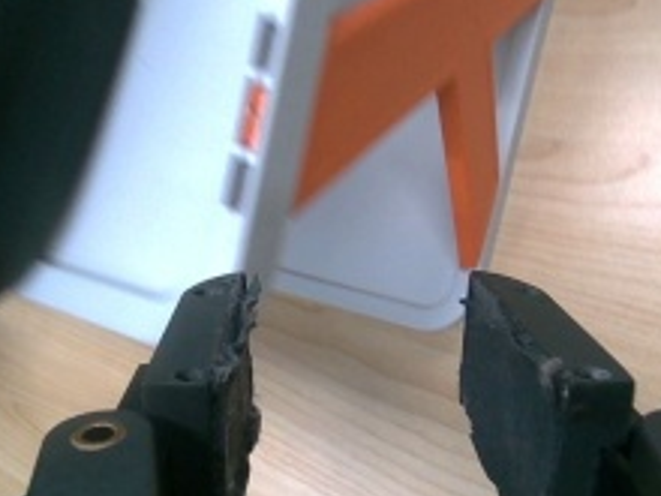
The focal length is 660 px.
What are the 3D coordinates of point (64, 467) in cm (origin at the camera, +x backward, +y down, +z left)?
(-6.3, 2.2, 2.6)

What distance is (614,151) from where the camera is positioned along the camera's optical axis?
25.6 cm

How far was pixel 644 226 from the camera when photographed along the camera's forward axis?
248mm

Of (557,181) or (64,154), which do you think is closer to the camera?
(64,154)

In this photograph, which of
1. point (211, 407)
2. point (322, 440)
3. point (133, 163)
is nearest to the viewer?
point (211, 407)

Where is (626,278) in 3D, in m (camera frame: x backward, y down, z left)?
(-0.249, 0.012, -0.111)

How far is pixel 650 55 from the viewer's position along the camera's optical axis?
25.2 cm

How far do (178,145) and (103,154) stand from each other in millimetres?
23

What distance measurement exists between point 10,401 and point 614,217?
1.255 feet

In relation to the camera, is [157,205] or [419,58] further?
[419,58]

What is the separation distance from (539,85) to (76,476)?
25.3 cm

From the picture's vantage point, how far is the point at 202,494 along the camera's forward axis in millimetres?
74

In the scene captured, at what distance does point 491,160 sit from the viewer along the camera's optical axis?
0.822 ft

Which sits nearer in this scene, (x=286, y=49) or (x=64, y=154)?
(x=286, y=49)

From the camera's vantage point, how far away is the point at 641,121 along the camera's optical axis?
25.2 cm

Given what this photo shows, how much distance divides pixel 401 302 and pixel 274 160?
0.540ft

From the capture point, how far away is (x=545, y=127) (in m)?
0.27

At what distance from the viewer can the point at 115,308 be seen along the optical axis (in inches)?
5.48

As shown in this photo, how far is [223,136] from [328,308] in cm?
18.5

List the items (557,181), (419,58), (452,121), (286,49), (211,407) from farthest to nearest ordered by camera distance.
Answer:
(557,181)
(452,121)
(419,58)
(286,49)
(211,407)

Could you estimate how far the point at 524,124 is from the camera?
0.27 metres

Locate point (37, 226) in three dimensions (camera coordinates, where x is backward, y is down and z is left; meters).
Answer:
(-0.150, -0.005, 0.068)

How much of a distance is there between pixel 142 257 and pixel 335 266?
0.542ft
